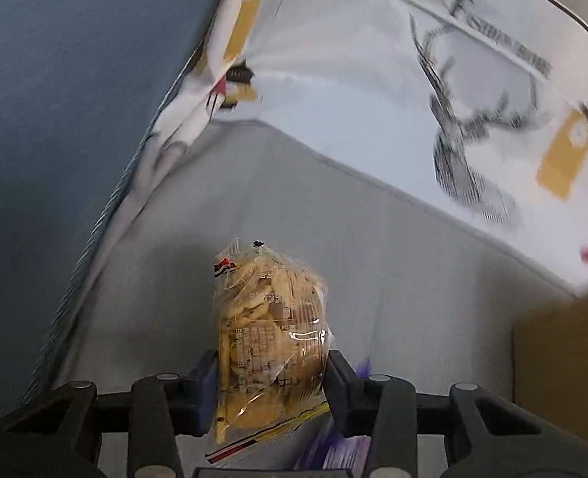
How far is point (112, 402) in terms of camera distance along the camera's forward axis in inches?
3.35

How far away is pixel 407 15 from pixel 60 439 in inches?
16.89

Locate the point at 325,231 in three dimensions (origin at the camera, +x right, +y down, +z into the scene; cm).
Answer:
(2.3, -0.6, 29.1)

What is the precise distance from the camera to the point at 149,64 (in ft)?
0.638

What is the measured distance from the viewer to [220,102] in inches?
12.55

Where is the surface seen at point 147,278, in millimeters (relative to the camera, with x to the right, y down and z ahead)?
(-89, 23, 229)

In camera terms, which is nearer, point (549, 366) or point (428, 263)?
point (549, 366)

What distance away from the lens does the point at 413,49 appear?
371mm

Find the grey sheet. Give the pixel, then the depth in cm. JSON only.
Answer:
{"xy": [394, 270], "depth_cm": 29.4}

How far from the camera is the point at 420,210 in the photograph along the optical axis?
1.100 feet

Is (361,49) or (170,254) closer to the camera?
(170,254)

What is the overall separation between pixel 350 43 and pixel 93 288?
324 mm

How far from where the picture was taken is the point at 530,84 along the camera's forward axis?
0.370 m

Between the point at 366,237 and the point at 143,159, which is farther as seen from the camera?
the point at 366,237

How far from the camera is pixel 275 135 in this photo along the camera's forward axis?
0.321 metres

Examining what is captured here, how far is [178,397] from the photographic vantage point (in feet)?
0.313

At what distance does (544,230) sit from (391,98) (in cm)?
23.1

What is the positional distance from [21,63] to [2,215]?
0.053m
